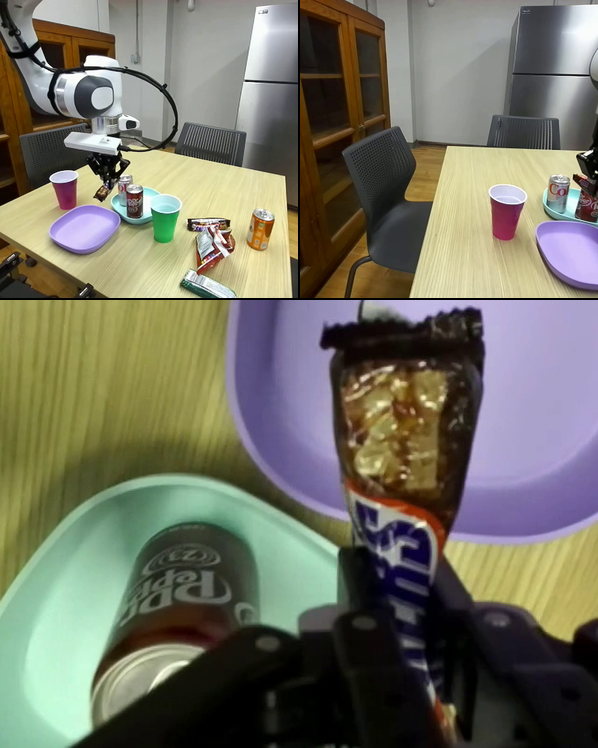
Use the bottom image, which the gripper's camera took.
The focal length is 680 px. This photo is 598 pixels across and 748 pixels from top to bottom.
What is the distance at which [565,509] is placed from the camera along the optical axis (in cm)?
29.7

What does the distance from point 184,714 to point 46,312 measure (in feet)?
0.717

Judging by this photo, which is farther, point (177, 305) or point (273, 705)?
point (177, 305)

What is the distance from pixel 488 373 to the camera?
291mm

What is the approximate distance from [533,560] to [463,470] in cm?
20.0

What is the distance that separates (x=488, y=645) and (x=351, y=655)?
0.025m

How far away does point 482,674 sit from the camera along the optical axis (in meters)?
0.117

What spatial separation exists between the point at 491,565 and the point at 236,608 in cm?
14.4

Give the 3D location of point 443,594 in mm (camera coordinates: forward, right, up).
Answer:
(142, 30, -15)

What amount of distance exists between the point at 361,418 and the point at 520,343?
17.2 cm

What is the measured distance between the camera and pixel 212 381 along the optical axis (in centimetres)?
28.4

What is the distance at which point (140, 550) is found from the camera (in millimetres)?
307

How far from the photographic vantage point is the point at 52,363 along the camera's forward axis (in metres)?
0.276

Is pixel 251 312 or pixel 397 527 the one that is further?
pixel 251 312

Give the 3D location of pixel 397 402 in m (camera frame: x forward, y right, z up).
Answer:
(0.141, 0.020, 0.025)

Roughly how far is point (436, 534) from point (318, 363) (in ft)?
0.499

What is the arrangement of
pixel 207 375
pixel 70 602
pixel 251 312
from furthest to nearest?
1. pixel 70 602
2. pixel 207 375
3. pixel 251 312

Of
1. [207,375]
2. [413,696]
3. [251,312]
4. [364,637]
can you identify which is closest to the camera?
[413,696]

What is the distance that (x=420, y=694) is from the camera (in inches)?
3.81

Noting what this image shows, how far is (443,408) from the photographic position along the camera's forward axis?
14.0cm

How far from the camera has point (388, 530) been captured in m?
0.150

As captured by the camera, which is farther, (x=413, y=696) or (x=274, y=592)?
(x=274, y=592)

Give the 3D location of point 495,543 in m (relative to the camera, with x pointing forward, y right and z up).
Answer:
(0.290, 0.082, -0.008)
